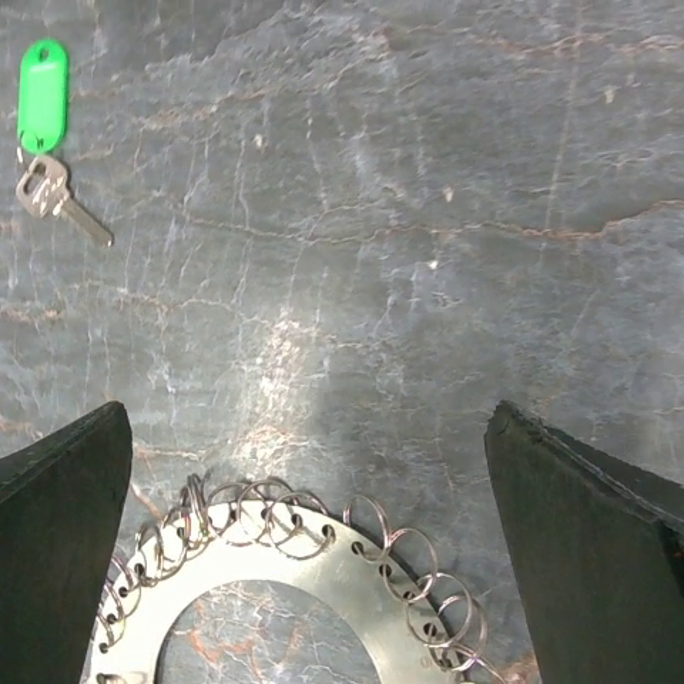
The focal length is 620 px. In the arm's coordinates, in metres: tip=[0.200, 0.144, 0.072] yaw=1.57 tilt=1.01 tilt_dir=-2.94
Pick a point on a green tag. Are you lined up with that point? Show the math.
Green tag: pixel (43, 64)
Spot straight below the gripper: (366, 409)
Error right in the picture ~ -0.135 m
Error up in the picture ~ 0.141 m
Picture right, in the arm's axes = (cos(yaw), sin(yaw)) = (cos(1.57), sin(1.57)) = (0.001, 1.000)
Picture up, in the arm's axes = (-sin(yaw), cos(yaw)) = (-1.000, 0.001)
Move = error right * picture right + error up * picture up = -0.135 * (0.001, 1.000) + 0.141 * (-1.000, 0.001) = (-0.141, -0.135) m
Goal = tip + move = (0.200, 0.144) + (-0.141, -0.135) = (0.059, 0.009) m
Length of the move = sqrt((-0.141)**2 + (-0.135)**2) = 0.195 m
Lined up (within 0.02 m)? 0.195 >= 0.02, so no
